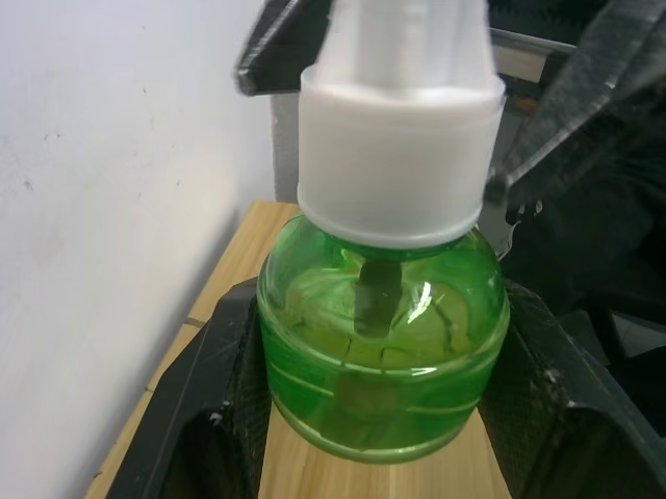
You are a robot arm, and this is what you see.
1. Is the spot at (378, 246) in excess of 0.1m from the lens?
No
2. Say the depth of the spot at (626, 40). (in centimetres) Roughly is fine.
I'd estimate 6cm.
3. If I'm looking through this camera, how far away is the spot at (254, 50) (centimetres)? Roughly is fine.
It's roughly 7cm from the lens.
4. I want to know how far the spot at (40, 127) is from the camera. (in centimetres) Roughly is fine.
22cm.
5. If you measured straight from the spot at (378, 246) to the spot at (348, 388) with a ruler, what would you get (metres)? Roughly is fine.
Somewhere around 0.02m.
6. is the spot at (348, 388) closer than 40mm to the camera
No
